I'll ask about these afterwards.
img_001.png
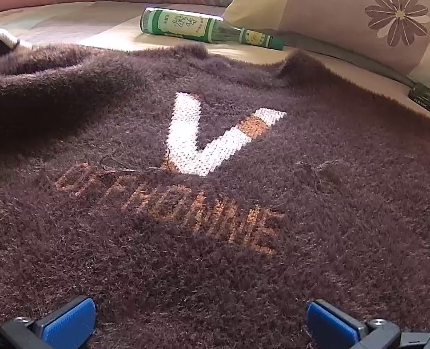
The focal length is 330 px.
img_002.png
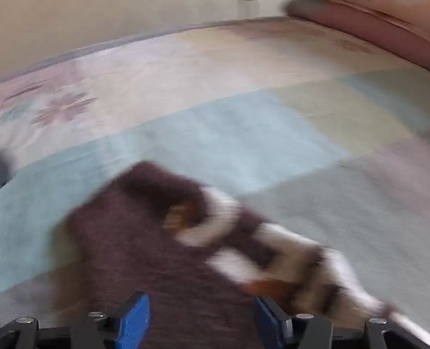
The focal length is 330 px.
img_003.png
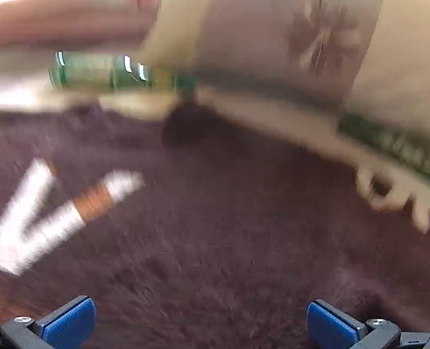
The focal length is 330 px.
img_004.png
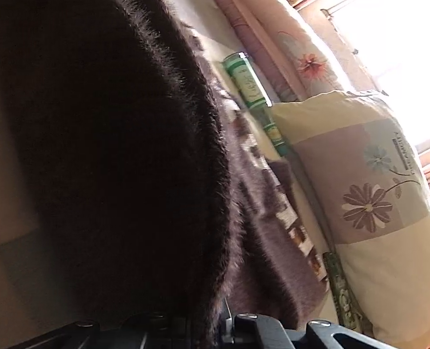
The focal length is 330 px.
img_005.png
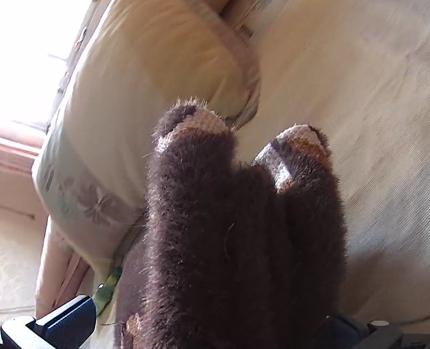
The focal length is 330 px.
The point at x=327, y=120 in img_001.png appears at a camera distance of 32.6 cm.
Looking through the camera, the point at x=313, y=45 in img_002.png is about 60.1 cm away.
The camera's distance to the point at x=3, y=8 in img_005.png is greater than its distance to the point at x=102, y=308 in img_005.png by 138.1 cm.
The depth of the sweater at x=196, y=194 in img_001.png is 22.6 cm.
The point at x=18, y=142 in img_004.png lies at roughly 20.4 cm from the camera.
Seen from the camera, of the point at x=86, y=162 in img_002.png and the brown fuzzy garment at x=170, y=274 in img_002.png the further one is the point at x=86, y=162 in img_002.png.
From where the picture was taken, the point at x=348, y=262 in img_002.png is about 20.8 cm away.
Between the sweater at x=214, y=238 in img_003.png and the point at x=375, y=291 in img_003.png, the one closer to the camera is the point at x=375, y=291 in img_003.png.
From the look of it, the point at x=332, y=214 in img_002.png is 24.4 cm from the camera.
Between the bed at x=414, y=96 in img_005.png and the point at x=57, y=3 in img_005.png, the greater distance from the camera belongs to the point at x=57, y=3 in img_005.png.
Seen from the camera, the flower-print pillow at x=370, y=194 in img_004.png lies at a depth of 68.8 cm.
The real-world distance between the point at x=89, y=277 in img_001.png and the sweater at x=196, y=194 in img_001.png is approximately 9.1 cm.
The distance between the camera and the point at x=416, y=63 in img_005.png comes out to 21.8 cm.
